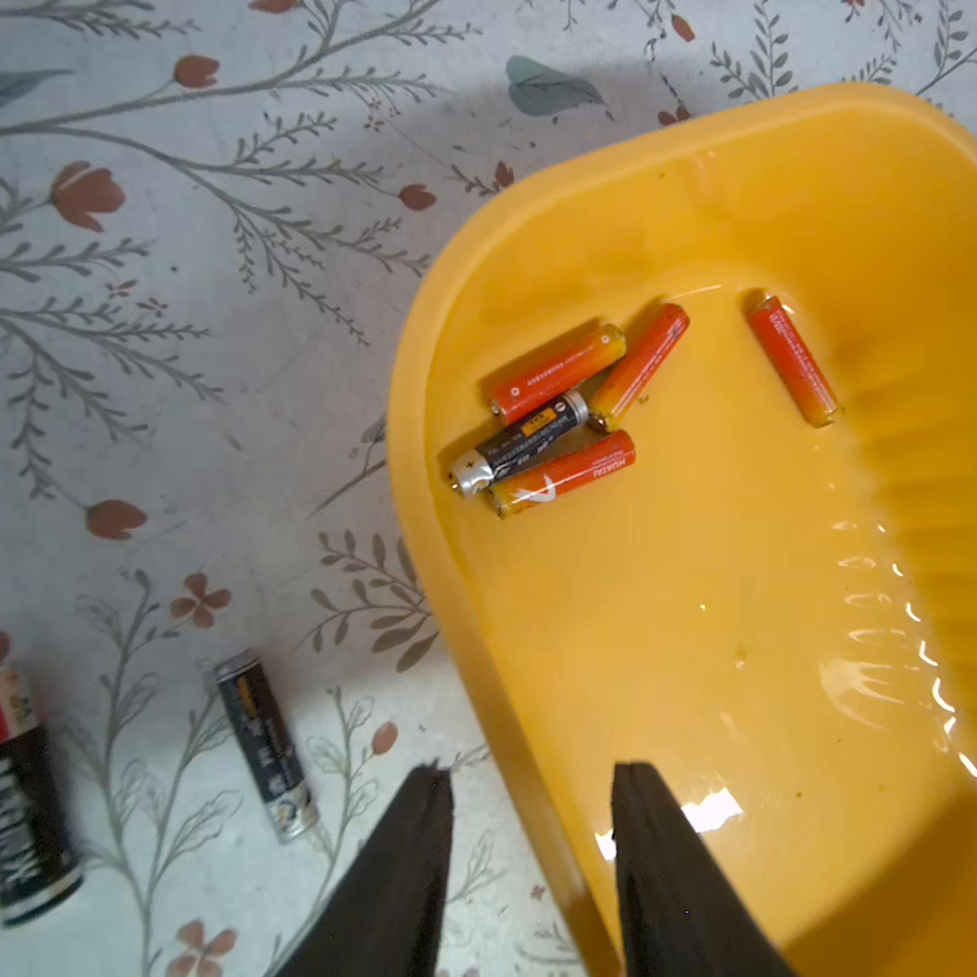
(1) Looking at this frame, how far are the fingertips from the orange battery at pixel (624,384)? Roughly is fine.
Solution: 104 millimetres
(2) Sideways and up-down adjustment to point the claw at the orange-red battery at pixel (537,486)? Roughly is fine.
Solution: left: 3 millimetres, up: 20 millimetres
(3) how far till the fingertips are even with the orange-red battery at pixel (537,486)
Roughly is fine.
Solution: 71 millimetres
